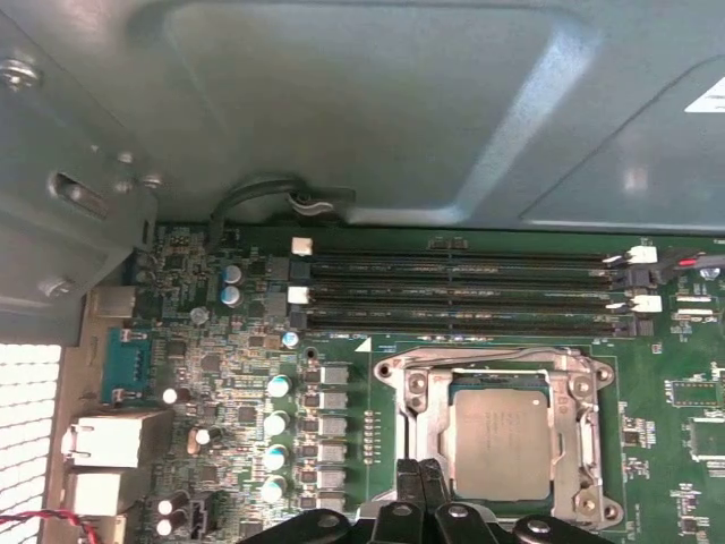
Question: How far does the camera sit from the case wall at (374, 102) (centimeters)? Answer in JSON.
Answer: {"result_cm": 11}

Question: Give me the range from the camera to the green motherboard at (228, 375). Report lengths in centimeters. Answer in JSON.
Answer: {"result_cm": 19}

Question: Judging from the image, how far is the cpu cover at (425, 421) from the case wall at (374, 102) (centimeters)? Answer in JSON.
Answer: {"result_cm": 13}

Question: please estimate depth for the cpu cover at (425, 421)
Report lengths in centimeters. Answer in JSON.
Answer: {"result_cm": 18}

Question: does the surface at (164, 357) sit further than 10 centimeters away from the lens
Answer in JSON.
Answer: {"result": true}

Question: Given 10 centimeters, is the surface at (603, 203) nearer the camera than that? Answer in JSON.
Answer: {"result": false}

